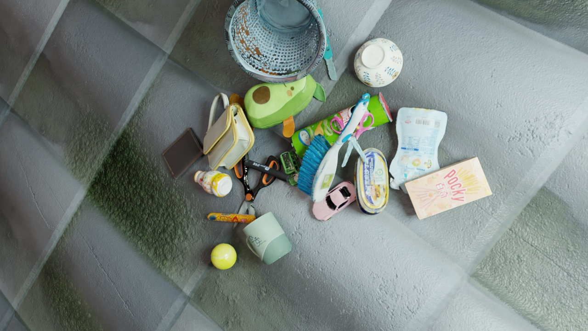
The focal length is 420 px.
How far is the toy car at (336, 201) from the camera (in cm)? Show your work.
Opposite edges: (314, 216), (354, 186)
Real size ≈ 11.9 cm
Size in pixels = √((354 − 314)² + (216 − 186)²) = 50 px
Depth = focal length × real size / size in pixels = 420 × 11.9 / 50 = 100.0 cm
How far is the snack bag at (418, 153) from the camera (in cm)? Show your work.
Opposite edges: (414, 107), (403, 189)
Real size ≈ 18.1 cm
Size in pixels = √((414 − 403)² + (189 − 107)²) = 83 px
Depth = focal length × real size / size in pixels = 420 × 18.1 / 83 = 91.6 cm
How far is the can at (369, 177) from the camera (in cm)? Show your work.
Opposite edges: (371, 147), (371, 214)
Real size ≈ 15.0 cm
Size in pixels = 214 − 147 = 67 px
Depth = focal length × real size / size in pixels = 420 × 15.0 / 67 = 94.0 cm
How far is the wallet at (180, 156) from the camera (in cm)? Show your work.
Opposite edges: (168, 167), (198, 139)
Real size ≈ 11.7 cm
Size in pixels = √((198 − 168)² + (167 − 139)²) = 41 px
Depth = focal length × real size / size in pixels = 420 × 11.7 / 41 = 119.9 cm
